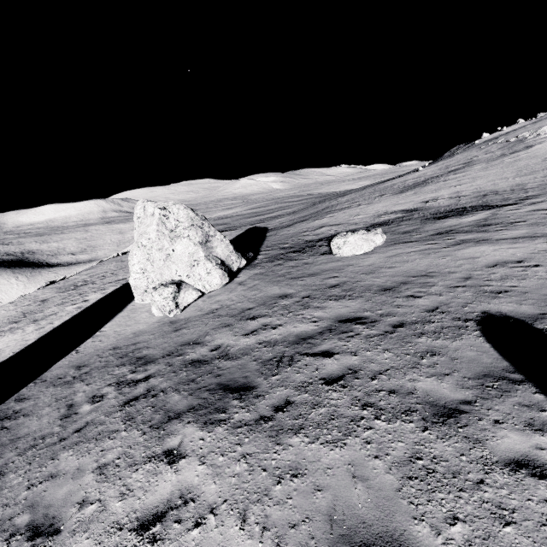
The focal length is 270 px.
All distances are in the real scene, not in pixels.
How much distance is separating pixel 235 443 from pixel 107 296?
22.8 meters

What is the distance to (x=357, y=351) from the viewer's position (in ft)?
23.2

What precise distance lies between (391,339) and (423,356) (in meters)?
0.97

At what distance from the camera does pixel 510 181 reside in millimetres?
23609

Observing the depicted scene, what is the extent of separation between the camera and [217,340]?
988 centimetres

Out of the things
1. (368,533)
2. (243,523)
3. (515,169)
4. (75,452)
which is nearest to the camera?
(368,533)

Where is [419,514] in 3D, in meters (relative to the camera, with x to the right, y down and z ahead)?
(1.92, 3.18, 3.61)

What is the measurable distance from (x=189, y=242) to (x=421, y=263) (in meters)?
11.8

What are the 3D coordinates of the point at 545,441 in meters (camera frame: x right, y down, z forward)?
(4.09, 2.53, 4.11)

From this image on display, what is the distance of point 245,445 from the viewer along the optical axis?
513 centimetres

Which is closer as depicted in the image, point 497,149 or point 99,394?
point 99,394

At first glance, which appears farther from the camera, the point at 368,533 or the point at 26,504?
the point at 26,504

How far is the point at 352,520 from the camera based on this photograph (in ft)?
12.1

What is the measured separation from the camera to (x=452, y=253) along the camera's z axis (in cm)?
1212

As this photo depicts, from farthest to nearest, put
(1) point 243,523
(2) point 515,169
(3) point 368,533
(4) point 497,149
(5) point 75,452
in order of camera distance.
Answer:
(4) point 497,149, (2) point 515,169, (5) point 75,452, (1) point 243,523, (3) point 368,533

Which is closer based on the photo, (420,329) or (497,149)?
(420,329)

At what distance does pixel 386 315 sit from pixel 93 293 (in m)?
27.8

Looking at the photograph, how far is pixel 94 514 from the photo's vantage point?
480 centimetres

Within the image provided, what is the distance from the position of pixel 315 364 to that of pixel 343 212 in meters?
27.4

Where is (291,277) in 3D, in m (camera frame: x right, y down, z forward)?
(0.92, 0.20, 14.30)

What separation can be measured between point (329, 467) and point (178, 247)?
13198 millimetres

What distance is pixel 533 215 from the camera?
14.4 meters

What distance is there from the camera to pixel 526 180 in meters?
22.6
